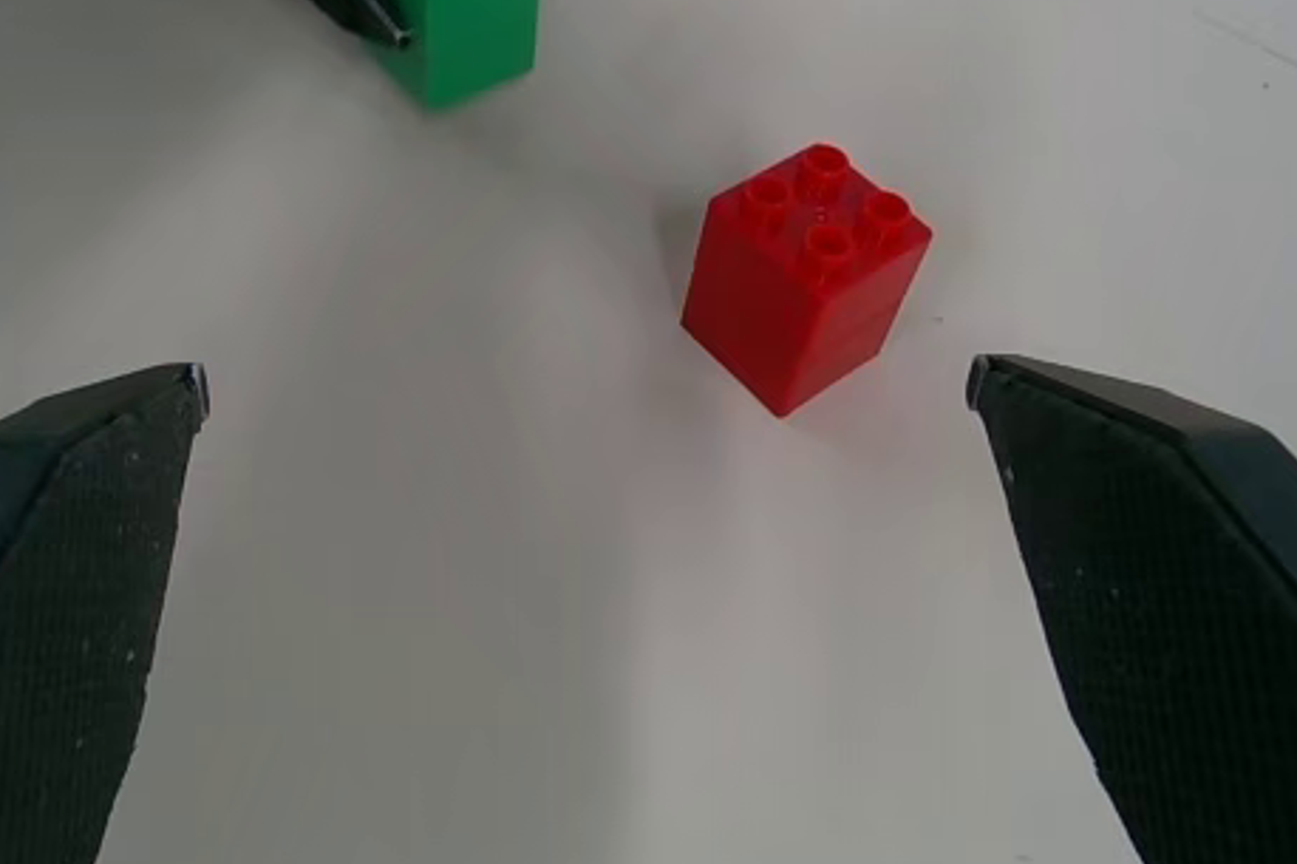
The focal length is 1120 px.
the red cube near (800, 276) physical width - 5 cm
